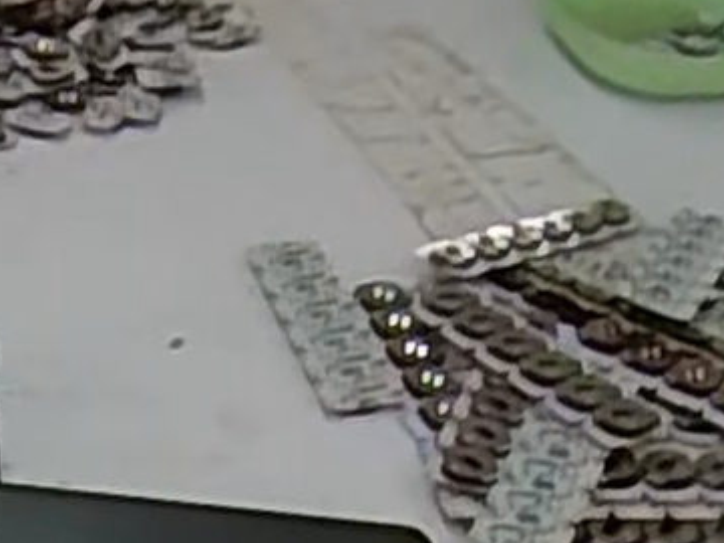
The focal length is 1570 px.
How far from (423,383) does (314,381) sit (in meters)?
0.039

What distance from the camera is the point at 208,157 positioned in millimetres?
694

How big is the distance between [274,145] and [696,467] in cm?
27.1

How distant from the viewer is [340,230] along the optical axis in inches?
25.19

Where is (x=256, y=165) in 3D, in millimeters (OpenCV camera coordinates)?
(-46, -45, 692)

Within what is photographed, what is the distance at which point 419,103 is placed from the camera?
0.764 m

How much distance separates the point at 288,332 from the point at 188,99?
0.196 metres

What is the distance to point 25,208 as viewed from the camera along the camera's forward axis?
646 millimetres

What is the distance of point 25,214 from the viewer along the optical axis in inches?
25.26

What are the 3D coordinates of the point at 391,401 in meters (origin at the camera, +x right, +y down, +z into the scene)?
(0.010, 0.046, 0.552)

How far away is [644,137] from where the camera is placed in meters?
0.761

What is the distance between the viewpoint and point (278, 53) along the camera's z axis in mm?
800

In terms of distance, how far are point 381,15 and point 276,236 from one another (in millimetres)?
243

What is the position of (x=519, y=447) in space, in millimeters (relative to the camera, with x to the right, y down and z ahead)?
(52, 58, 519)

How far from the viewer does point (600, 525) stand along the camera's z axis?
49.6cm

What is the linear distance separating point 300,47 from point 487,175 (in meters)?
0.145

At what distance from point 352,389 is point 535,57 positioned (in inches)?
13.50

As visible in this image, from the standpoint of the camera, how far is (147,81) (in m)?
0.735
